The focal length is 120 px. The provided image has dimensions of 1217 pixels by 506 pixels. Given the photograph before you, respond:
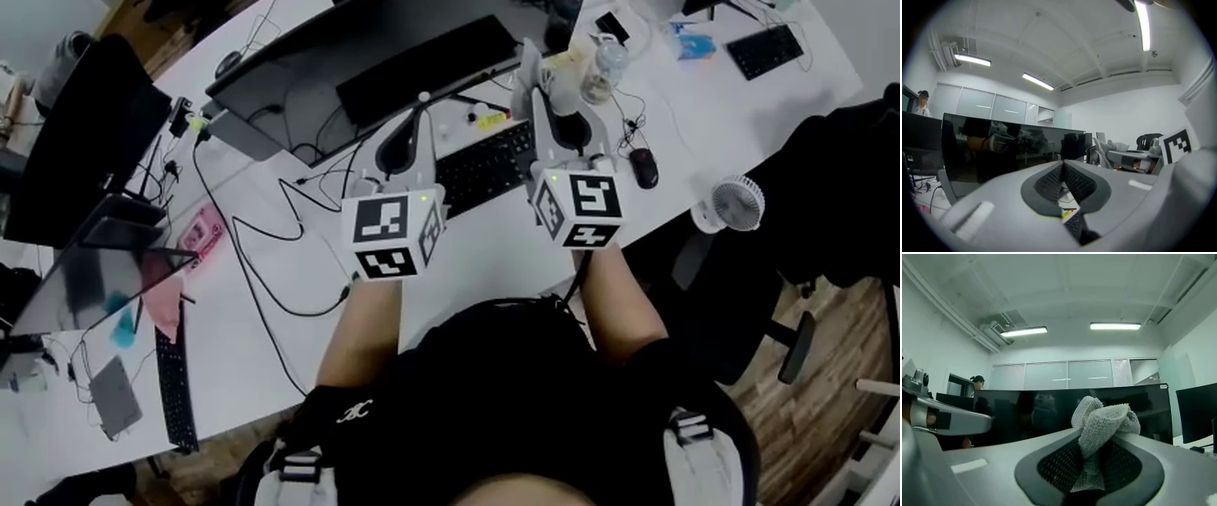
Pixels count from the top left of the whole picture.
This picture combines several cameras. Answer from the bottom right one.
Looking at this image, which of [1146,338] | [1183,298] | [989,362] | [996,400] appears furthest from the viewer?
[989,362]

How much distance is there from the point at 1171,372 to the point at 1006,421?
313.3 centimetres

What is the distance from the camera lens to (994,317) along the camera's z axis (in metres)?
3.099

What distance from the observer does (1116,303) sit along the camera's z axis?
2330 millimetres

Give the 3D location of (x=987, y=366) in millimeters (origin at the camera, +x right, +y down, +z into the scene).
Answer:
(-2311, -410, 3638)

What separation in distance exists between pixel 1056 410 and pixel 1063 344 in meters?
3.072

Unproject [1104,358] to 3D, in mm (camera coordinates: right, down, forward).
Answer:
(1149, -552, 2811)

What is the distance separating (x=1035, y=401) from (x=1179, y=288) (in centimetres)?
361.7

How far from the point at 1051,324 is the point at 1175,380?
12.284ft

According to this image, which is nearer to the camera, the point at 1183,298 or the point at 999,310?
the point at 1183,298

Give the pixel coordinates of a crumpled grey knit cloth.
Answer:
[1103, 420]

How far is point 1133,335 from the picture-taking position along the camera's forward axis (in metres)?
2.757

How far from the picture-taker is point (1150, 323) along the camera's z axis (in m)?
2.688

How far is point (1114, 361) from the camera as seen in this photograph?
273.9cm

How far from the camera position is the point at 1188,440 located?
396 millimetres

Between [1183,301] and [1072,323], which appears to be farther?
[1072,323]

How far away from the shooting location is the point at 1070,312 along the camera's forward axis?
2939 mm

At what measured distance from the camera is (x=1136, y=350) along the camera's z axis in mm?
2645
